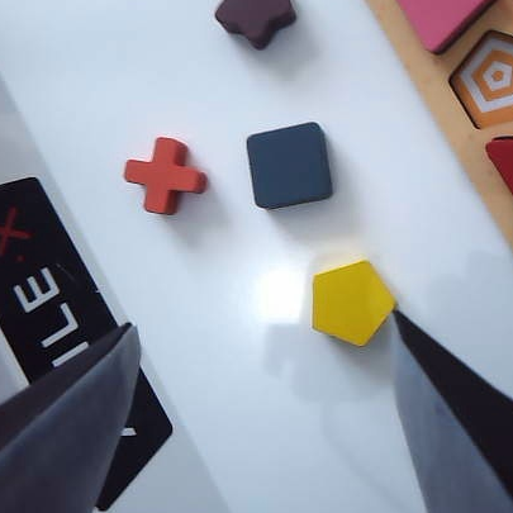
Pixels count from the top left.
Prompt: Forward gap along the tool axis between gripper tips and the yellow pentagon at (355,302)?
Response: 9 centimeters

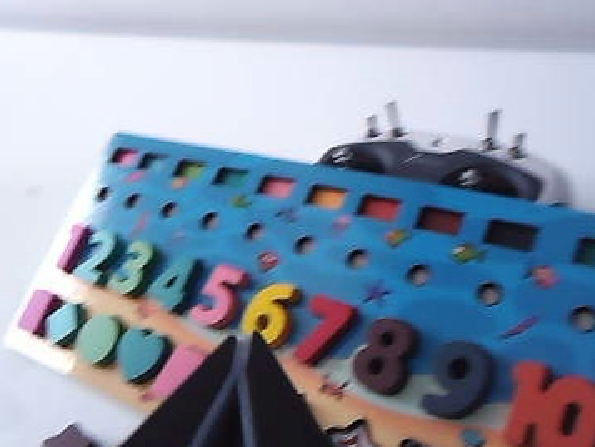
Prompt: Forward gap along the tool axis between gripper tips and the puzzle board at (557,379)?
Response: 16 centimeters

